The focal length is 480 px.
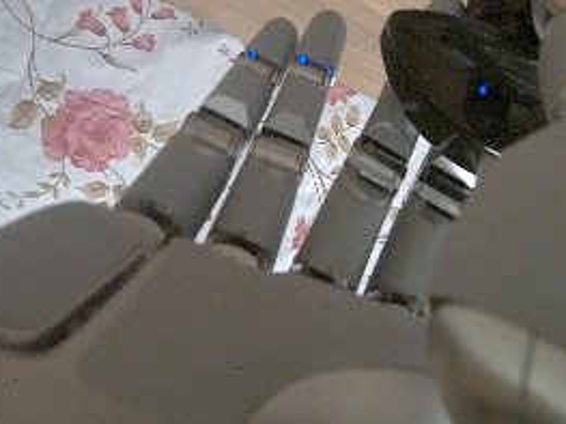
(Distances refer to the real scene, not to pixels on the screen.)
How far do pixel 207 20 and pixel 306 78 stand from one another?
1.385 ft

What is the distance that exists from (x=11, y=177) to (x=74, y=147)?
5.8 cm

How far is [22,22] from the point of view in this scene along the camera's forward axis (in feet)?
1.64

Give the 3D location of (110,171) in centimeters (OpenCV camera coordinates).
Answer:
(-16.9, -4.1, 51.7)

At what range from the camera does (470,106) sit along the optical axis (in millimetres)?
107

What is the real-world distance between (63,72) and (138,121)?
3.21 inches

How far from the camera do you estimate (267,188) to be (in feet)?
0.39

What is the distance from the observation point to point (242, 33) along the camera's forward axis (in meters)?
0.52

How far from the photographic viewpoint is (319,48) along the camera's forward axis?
14.2 cm

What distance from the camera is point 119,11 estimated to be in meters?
0.52

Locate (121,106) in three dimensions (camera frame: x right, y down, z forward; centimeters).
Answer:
(-16.2, -10.3, 51.9)

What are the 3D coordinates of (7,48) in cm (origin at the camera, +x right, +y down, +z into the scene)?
(-26.1, -14.9, 49.8)

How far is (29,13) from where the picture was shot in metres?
0.50

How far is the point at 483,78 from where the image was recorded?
10.5 centimetres

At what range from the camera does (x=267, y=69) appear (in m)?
0.14
